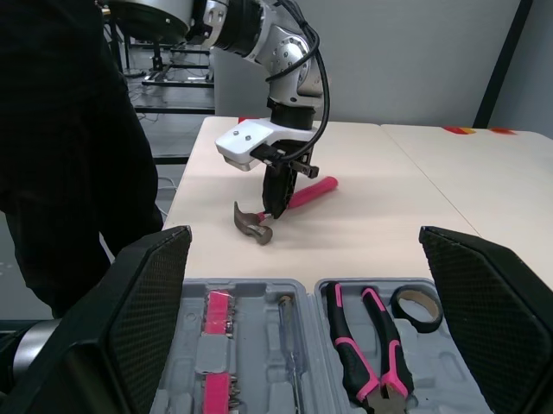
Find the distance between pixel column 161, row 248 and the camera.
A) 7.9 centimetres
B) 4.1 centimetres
A
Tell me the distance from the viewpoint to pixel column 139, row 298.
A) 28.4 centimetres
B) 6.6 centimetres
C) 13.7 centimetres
B
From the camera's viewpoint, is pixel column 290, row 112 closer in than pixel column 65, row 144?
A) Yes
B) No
A
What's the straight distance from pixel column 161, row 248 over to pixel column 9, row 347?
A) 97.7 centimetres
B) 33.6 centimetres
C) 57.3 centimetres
B
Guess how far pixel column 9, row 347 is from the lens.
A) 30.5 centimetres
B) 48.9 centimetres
A
